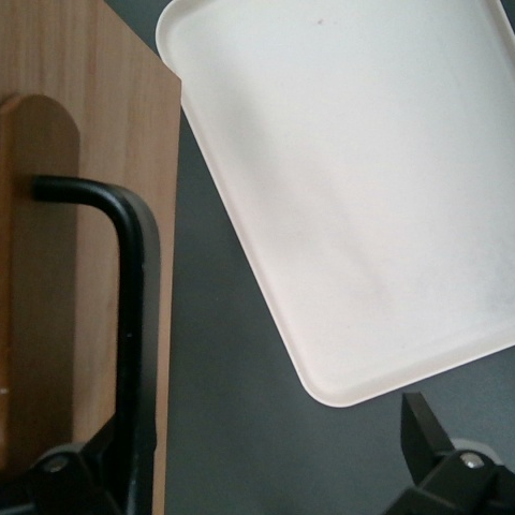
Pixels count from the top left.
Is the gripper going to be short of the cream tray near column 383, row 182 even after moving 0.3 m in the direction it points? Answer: No.
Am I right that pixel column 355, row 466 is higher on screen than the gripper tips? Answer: No.
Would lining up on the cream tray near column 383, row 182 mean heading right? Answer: Yes.
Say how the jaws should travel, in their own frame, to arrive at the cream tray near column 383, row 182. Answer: The fingertips will meet the cream tray near column 383, row 182 after a gripper-frame move of 0.078 m right, 0.091 m up and 0.207 m forward.
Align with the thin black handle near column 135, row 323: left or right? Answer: To reach the thin black handle near column 135, row 323, the hand has to go left.
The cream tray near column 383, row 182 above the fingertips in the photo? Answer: Yes.
